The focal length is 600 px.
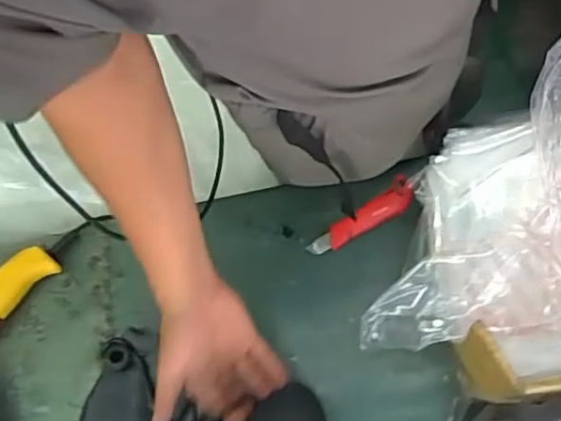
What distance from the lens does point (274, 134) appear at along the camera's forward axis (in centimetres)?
59.3

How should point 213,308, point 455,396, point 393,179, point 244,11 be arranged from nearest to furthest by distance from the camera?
point 244,11 → point 213,308 → point 455,396 → point 393,179

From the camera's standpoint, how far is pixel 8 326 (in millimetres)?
817

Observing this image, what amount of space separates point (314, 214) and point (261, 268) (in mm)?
100

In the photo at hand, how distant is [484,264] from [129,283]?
455 mm

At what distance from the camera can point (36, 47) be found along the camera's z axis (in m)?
0.37

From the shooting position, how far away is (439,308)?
0.64 meters

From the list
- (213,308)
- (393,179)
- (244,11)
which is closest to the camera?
(244,11)

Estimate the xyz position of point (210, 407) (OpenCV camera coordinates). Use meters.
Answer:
(-0.071, 0.207, 0.638)

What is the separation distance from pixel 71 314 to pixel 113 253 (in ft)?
0.32

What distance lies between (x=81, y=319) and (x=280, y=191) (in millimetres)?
307

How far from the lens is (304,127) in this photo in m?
0.57

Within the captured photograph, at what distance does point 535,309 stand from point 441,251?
12.0cm

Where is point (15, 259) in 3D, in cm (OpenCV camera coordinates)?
(-33.9, 6.5, 83.3)

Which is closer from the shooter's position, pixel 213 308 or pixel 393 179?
pixel 213 308

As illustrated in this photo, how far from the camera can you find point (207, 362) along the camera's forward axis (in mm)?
643

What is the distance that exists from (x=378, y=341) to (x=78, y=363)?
1.293 ft

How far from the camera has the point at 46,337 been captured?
2.689ft

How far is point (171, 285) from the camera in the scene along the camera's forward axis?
1.938 ft

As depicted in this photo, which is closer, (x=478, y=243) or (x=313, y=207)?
(x=478, y=243)

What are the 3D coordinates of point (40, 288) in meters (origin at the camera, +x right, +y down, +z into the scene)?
(-0.307, 0.102, 0.831)

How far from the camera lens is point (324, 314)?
0.76 metres

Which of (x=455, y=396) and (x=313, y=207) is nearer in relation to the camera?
(x=455, y=396)
